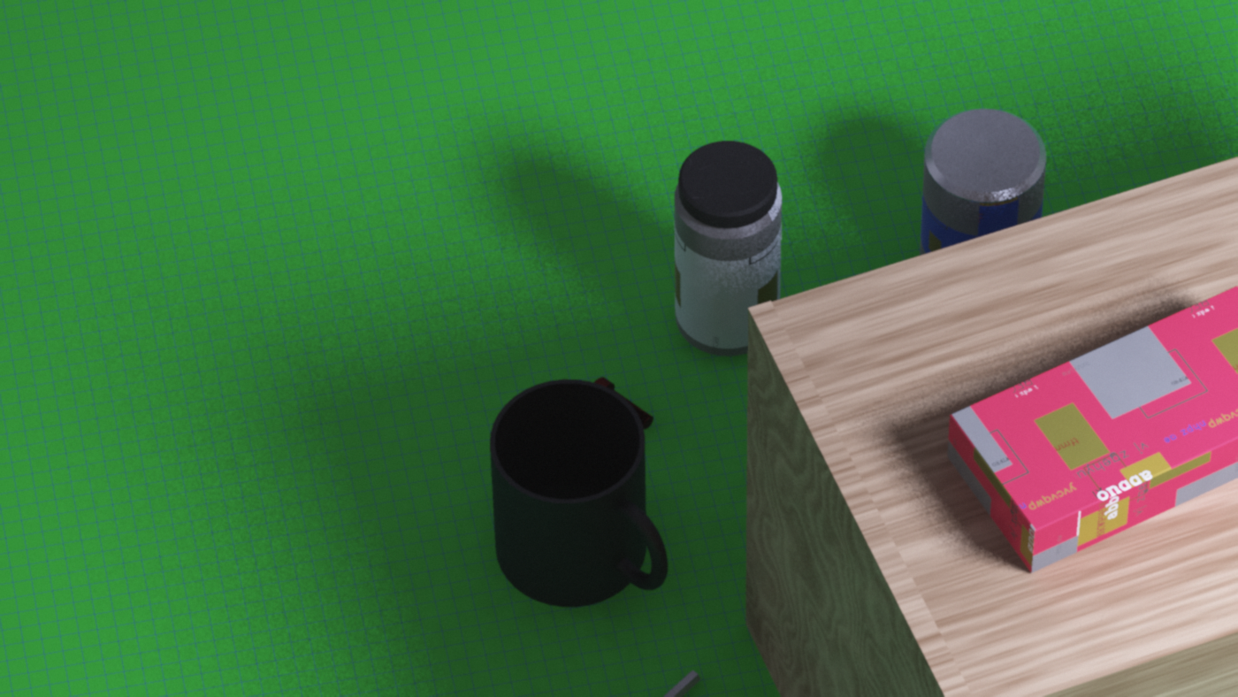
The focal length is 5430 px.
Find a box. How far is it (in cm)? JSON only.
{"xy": [1107, 434], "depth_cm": 287.6}
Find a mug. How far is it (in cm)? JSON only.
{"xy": [572, 495], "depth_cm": 327.5}
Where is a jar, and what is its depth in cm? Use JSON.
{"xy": [725, 243], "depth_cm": 324.8}
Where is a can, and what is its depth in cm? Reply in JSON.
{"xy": [980, 177], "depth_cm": 328.5}
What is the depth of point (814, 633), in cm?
305.9
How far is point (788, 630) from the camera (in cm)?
311.9
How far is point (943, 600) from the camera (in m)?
2.859
